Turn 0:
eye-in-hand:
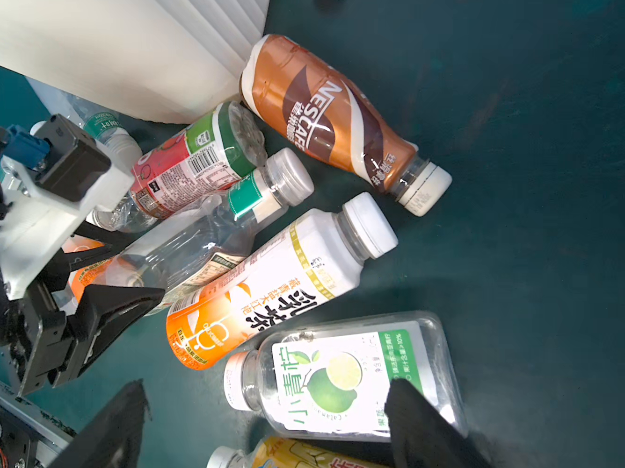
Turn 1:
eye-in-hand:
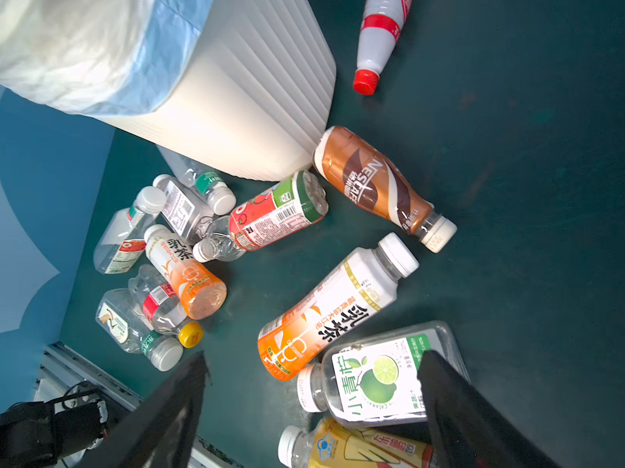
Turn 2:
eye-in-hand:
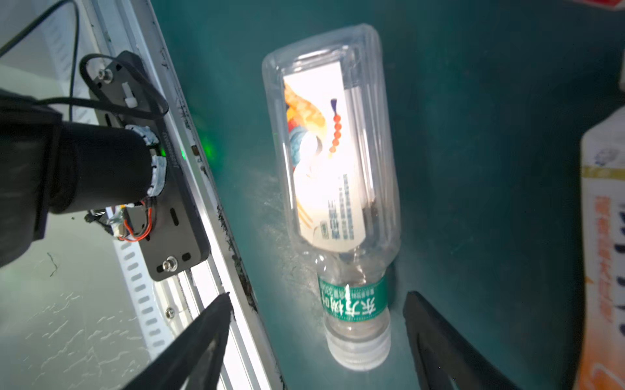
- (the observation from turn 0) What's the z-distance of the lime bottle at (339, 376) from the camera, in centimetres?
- approximately 21.3 centimeters
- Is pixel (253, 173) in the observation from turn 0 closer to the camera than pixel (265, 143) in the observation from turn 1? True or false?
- true
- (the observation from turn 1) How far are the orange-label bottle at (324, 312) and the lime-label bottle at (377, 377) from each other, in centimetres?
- approximately 7.0 centimeters
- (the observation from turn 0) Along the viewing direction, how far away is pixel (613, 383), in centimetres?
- approximately 20.8 centimeters
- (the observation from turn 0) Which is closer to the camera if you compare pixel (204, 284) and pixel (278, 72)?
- pixel (278, 72)
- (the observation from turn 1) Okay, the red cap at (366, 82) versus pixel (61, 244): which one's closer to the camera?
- the red cap at (366, 82)
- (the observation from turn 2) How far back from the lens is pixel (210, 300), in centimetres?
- approximately 19.6 centimeters
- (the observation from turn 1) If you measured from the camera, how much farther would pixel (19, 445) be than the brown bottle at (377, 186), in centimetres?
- approximately 9.7 centimeters
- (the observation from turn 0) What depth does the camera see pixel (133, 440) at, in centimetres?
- approximately 8.4 centimeters
